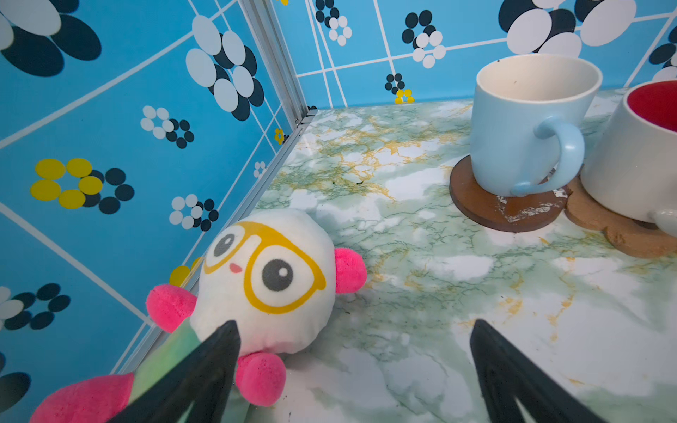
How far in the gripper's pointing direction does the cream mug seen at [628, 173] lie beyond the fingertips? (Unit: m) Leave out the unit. 0.116
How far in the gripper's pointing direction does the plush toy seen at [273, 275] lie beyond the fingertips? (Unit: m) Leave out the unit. 0.066
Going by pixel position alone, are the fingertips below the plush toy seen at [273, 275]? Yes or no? Yes.
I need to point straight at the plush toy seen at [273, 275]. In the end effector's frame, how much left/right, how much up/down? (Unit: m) left: 0.055, down: 0.035
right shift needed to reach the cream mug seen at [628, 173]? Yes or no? Yes.
